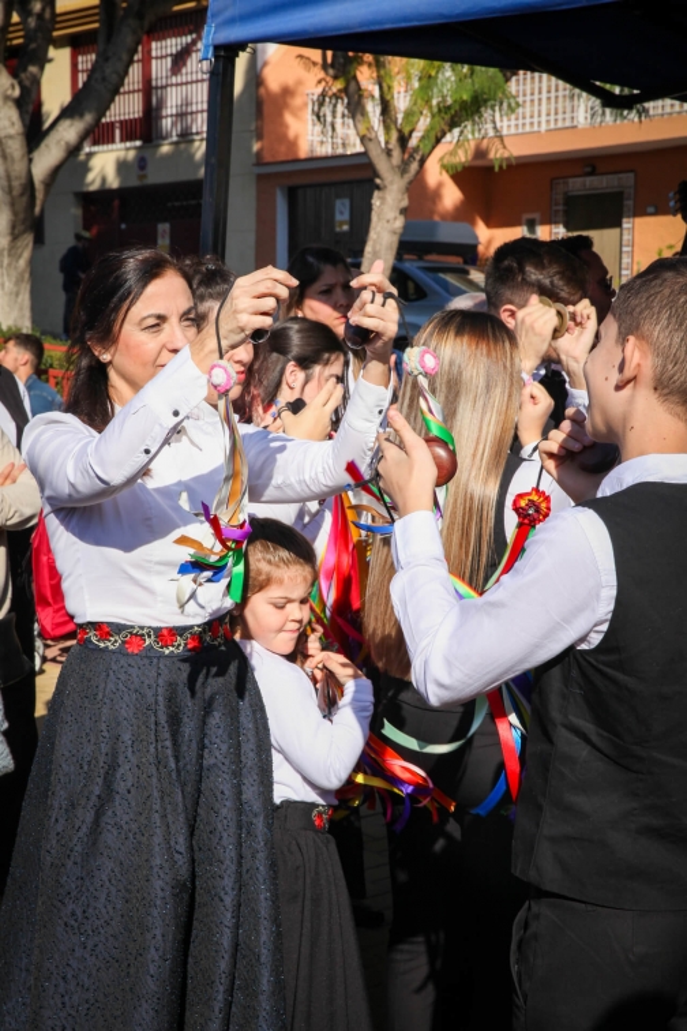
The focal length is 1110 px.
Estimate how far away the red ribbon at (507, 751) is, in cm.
246.7
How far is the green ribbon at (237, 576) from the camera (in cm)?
206.8
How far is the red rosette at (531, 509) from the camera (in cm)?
218.0
